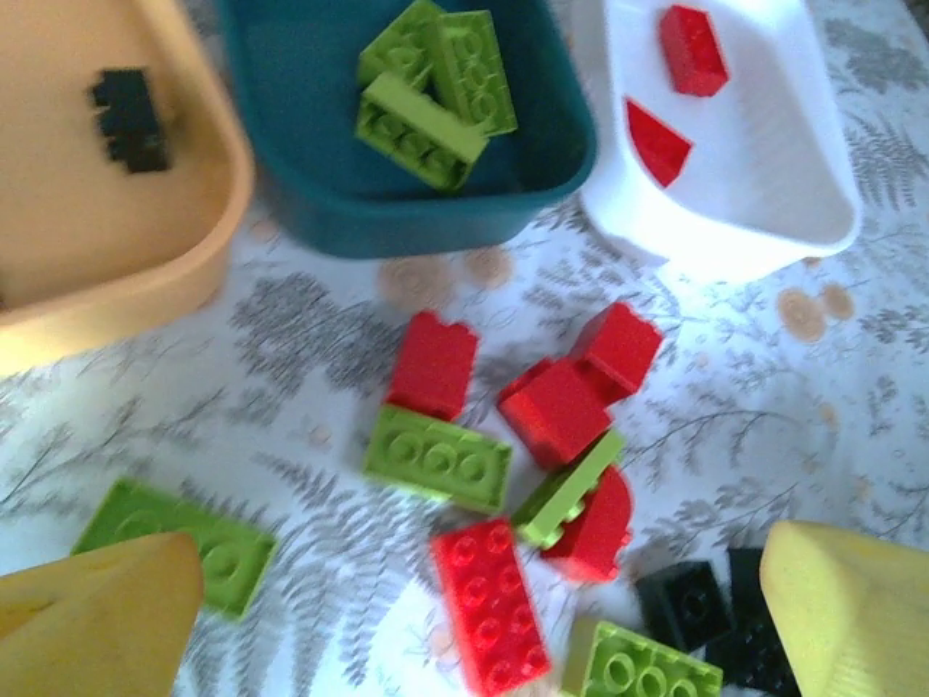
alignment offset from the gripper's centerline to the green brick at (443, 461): Left by 1.4 cm and down by 8.2 cm.
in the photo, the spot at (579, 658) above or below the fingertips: Below.
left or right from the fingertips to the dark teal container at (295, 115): Left.
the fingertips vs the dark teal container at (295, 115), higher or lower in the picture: Lower.
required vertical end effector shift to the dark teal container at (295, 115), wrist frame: Up by 5.3 cm.
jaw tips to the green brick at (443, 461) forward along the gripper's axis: 13.5 cm.
